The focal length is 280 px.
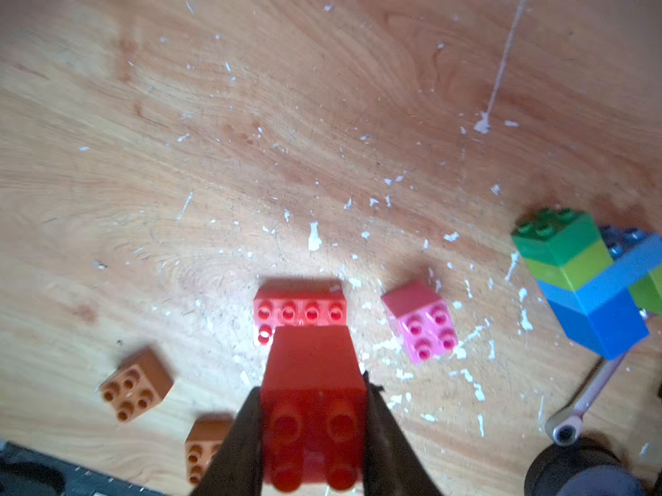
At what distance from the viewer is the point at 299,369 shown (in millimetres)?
89

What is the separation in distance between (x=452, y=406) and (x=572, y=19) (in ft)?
0.899

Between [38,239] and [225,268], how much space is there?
0.128 m

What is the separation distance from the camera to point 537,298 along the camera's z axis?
0.226m

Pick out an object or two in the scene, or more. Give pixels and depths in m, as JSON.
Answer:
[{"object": "long red brick", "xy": [300, 305], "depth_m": 0.191}, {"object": "wrench", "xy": [587, 399], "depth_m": 0.236}, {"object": "pink brick", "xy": [419, 326], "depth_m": 0.176}]

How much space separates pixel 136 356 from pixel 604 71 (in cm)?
38.5

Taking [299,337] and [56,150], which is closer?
[299,337]

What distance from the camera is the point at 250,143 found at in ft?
0.609

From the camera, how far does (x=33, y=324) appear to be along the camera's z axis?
18.9 cm

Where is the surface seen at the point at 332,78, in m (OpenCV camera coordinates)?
(0.001, -0.106, 0.185)

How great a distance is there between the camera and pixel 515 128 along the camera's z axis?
203 millimetres

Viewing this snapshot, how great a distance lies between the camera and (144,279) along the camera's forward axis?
19.2 cm

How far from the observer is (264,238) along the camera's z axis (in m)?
0.197

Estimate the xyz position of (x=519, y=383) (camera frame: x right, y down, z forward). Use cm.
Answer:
(15.1, 10.2, 23.6)

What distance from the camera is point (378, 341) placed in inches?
8.57

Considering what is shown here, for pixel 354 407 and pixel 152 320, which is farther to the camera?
pixel 152 320

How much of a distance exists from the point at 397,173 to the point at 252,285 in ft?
0.421

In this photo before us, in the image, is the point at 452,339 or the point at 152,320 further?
the point at 152,320
